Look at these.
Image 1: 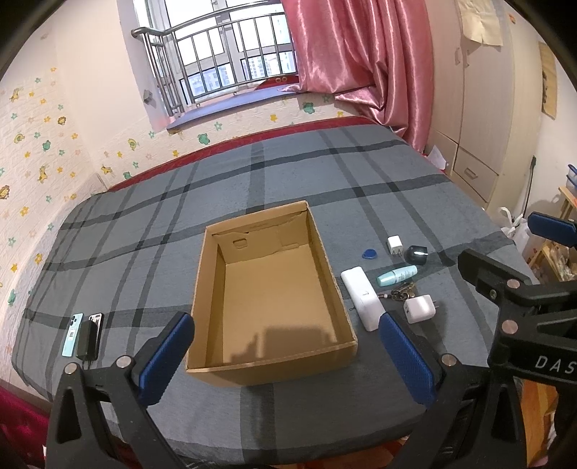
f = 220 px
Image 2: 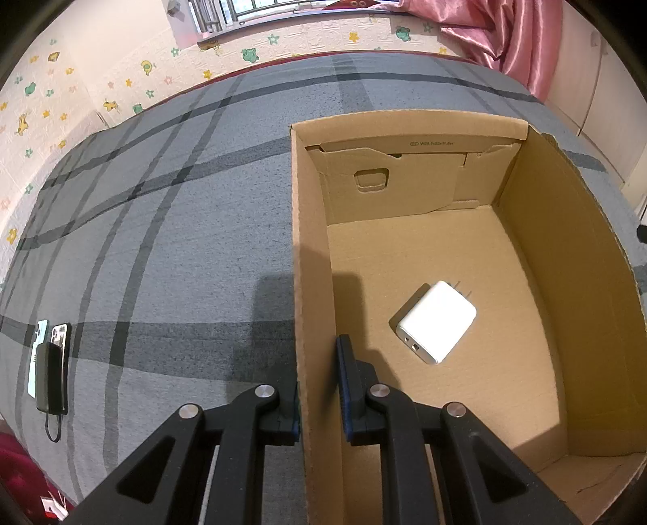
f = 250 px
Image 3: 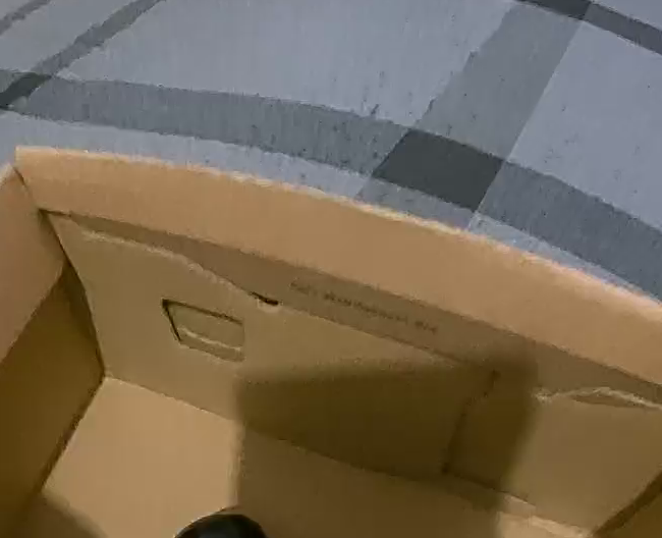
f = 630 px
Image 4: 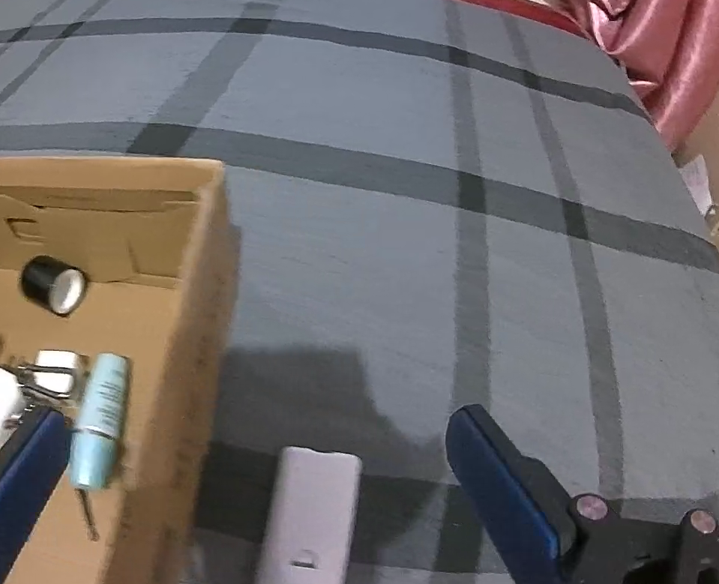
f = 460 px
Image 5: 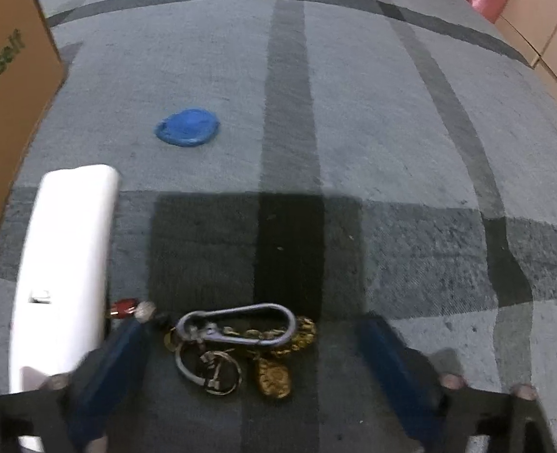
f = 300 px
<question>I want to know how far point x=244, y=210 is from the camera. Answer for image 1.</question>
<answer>64.6 cm.</answer>
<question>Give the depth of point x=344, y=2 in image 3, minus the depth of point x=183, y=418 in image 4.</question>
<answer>28.1 cm.</answer>
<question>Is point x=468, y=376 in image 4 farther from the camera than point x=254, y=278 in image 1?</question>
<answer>No.</answer>
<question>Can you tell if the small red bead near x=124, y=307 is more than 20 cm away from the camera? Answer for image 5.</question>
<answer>No.</answer>
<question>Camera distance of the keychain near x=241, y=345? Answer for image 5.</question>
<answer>9.8 cm.</answer>
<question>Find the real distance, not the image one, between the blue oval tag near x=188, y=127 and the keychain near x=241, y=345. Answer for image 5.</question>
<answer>10.8 cm.</answer>
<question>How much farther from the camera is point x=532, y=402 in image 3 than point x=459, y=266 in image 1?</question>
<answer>6.1 cm.</answer>
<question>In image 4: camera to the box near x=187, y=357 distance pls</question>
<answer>19.2 cm.</answer>
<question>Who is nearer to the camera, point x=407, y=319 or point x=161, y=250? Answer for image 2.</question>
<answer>Point x=407, y=319.</answer>
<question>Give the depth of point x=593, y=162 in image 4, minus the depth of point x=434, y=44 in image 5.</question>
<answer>27.3 cm.</answer>
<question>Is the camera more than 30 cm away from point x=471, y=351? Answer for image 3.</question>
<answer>No.</answer>
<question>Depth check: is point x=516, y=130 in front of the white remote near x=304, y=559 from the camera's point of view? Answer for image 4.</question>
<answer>No.</answer>
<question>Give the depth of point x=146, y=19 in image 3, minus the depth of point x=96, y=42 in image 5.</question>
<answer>27.4 cm.</answer>
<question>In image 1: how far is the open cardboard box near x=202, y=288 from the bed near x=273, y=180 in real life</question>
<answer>49.7 cm.</answer>
